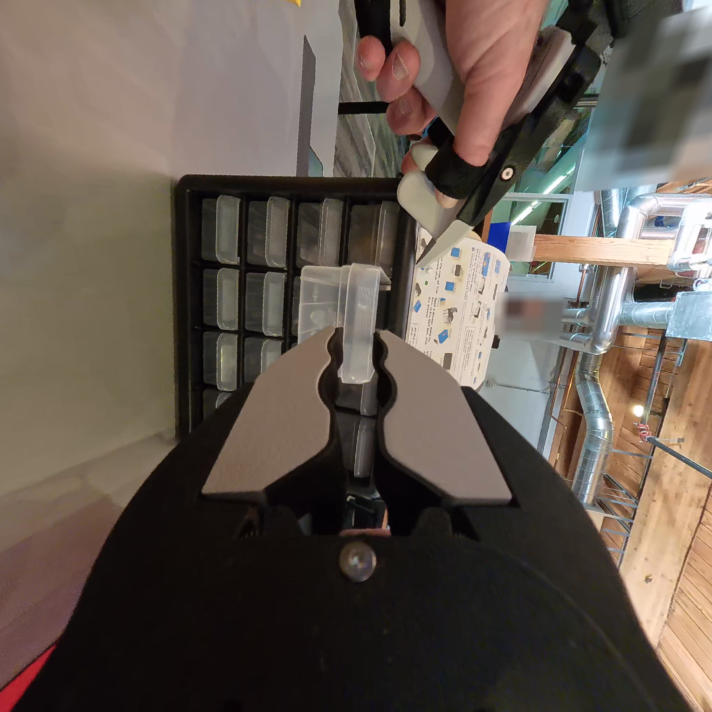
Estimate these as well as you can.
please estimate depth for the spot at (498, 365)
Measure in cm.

It's 452.3 cm away.

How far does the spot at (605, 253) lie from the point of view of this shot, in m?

It's about 2.374 m away.

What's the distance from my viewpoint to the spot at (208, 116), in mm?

Roughly 292 mm.

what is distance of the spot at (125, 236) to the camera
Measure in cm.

Estimated at 22.9 cm.

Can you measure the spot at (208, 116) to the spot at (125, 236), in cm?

About 15.9 cm, straight-line.

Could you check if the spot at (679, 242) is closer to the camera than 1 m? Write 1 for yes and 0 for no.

0

